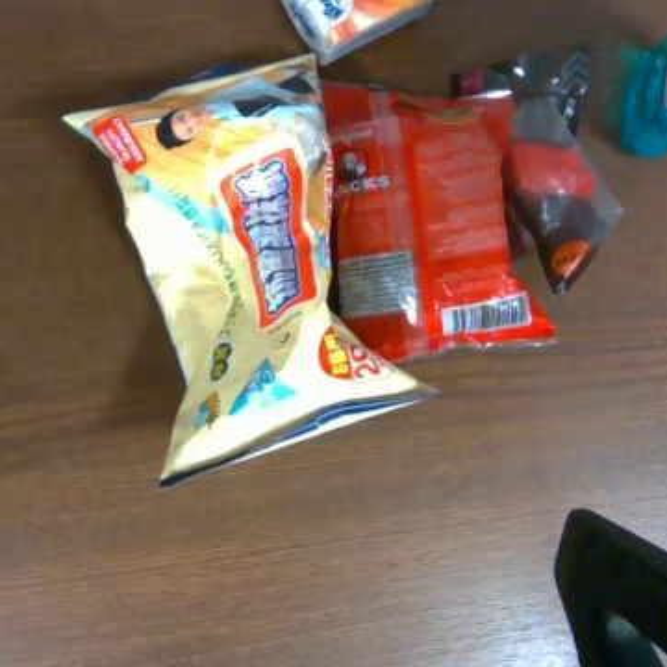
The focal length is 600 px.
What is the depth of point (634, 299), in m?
0.36
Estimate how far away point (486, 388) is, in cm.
34.4
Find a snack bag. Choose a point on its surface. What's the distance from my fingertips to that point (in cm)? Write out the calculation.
Where the fingertips would meet: pixel (260, 548), depth ≈ 9.5 cm
Snack bag: pixel (217, 147), depth ≈ 28.4 cm
Forward = object depth - fingertip depth = 28.4 - 9.5 = 18.9 cm
Right of the fingertips ≈ -2.2 cm
Down from the fingertips ≈ -12.3 cm
Straight-line distance = √(forward² + right² + down²) = √(18.9² + (-2.2)² + (-12.3)²) = 22.7 cm
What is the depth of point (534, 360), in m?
0.35
